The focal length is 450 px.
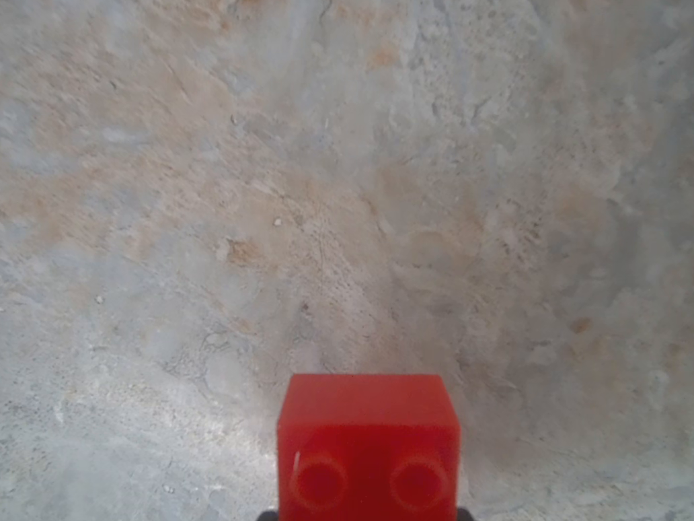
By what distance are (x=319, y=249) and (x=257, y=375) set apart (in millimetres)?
37

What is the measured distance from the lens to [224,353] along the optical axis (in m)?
0.13

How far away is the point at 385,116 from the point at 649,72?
68mm

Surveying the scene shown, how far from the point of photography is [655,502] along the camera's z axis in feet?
0.41

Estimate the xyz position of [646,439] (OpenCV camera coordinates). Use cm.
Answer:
(8.5, 4.7, 12.4)

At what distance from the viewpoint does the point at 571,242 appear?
119 millimetres

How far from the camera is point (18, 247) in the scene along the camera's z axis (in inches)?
4.97

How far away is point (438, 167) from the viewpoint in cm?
11.9

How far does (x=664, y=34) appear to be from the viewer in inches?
4.43

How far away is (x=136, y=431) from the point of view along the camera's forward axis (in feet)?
0.43

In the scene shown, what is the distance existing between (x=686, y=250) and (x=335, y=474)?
0.11 m

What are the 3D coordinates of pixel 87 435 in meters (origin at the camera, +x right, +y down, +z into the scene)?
(-0.074, 0.047, 0.131)

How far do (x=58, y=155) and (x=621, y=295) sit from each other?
155 mm

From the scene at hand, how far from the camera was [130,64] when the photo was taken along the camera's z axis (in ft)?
0.39

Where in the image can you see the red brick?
[367, 472]
